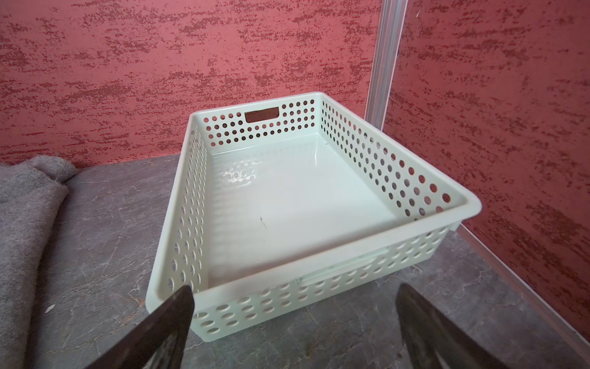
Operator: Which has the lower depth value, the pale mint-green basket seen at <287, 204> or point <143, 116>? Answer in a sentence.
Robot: Of the pale mint-green basket seen at <287, 204> and point <143, 116>, the camera is closer to the pale mint-green basket seen at <287, 204>.
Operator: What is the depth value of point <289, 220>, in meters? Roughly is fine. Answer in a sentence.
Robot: Point <289, 220> lies at roughly 0.27 m from the camera.
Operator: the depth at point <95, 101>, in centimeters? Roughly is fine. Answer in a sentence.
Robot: In camera coordinates, point <95, 101> has a depth of 37 cm.
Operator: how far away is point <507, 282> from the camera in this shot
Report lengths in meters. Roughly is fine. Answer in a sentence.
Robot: The distance between the lens and point <507, 282> is 0.20 m.
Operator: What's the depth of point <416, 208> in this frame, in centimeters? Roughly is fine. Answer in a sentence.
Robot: The distance from the camera to point <416, 208> is 23 cm.
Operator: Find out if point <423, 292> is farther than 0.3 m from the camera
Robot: No
